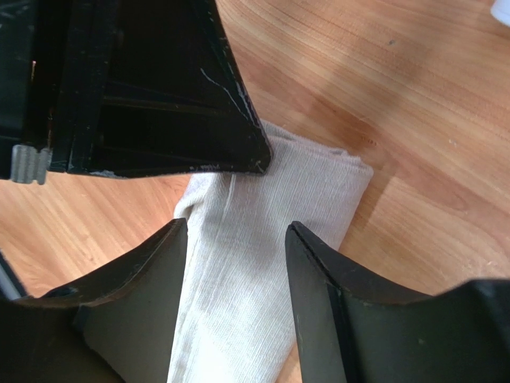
From the end effector fingertips to the cloth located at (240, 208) it is 0.9 in.
